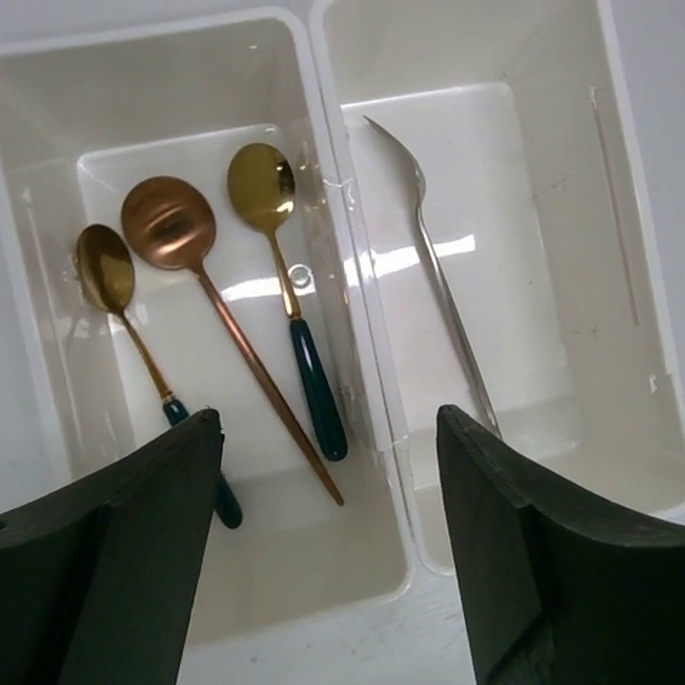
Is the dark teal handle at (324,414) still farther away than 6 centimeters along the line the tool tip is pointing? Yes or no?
Yes
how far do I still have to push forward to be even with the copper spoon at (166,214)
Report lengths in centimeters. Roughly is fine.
17 centimeters or so.
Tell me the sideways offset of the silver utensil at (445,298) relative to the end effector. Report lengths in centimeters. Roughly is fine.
From here, 7 centimeters right.
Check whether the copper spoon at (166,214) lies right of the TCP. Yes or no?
No
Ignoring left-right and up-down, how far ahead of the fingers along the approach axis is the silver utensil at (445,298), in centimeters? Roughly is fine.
16 centimeters ahead.
